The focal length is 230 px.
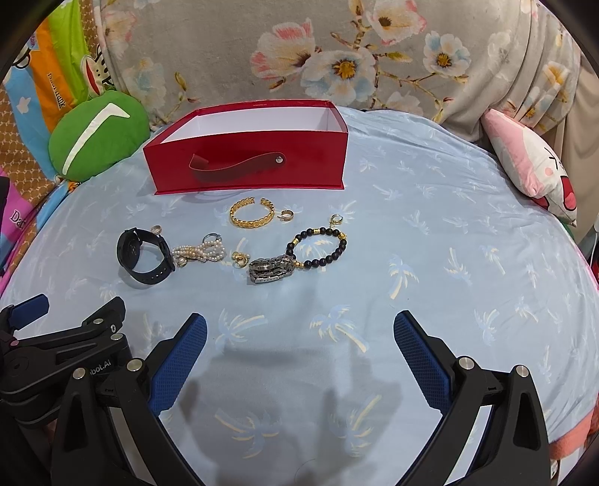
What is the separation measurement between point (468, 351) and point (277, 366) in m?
0.18

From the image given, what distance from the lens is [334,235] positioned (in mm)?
274

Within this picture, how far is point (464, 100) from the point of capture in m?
0.46

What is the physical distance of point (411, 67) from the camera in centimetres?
44.9

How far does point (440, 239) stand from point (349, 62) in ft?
1.77

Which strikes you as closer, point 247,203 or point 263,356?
point 263,356

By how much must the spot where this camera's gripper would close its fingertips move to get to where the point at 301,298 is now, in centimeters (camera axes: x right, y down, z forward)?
(-0.1, 0.8, 8.8)

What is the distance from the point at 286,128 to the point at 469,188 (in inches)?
17.12

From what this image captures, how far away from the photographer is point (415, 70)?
456 millimetres

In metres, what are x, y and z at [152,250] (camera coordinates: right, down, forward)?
(-0.192, -0.001, 0.257)

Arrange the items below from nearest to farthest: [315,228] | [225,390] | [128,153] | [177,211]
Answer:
[225,390], [315,228], [177,211], [128,153]

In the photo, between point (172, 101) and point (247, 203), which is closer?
point (247, 203)

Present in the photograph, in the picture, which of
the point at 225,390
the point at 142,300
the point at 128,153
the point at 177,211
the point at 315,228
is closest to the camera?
the point at 225,390

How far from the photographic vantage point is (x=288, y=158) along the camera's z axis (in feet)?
1.03

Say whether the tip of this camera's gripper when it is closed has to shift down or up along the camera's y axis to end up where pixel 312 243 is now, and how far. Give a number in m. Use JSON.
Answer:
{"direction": "up", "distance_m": 0.045}

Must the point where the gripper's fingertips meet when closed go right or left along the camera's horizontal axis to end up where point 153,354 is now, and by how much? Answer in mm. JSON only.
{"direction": "left", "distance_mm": 58}

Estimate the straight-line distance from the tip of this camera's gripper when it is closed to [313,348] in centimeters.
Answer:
7.1

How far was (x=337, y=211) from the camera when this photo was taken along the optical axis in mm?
308

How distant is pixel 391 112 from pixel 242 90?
0.45 metres

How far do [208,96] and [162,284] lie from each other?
60.8 centimetres

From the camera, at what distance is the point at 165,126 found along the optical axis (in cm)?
59.2

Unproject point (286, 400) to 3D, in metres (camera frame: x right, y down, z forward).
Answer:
(-0.011, 0.115, 0.152)

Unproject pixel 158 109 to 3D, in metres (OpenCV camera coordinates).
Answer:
(-0.464, -0.461, 0.544)

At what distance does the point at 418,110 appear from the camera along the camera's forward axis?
0.57m

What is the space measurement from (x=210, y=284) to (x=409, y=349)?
197 mm

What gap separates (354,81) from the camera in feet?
1.73

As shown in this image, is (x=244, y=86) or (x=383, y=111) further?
(x=383, y=111)
